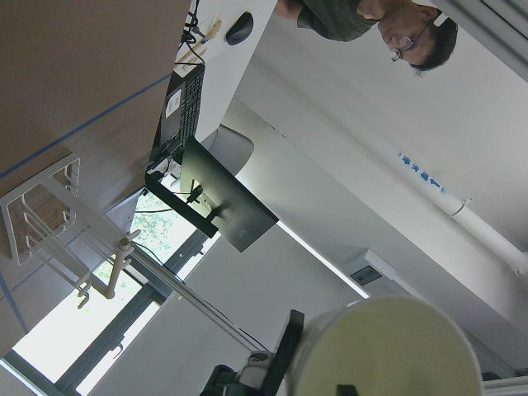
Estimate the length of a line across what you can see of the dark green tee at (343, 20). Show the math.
Actual size ≈ 28.2 cm
Edges: (298, 20), (372, 20)
Size in the image = 372 - 298 = 74 px
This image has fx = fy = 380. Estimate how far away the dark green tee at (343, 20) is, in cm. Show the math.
Distance from the camera = focal length * actual size / size in the image = 380 * 28.2 / 74 = 144.8 cm
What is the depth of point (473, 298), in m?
2.38
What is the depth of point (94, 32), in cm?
46.6
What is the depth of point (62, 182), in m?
0.64
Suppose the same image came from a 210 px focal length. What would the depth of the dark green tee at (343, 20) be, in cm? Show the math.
Distance from the camera = focal length * actual size / size in the image = 210 * 28.2 / 74 = 80.0 cm
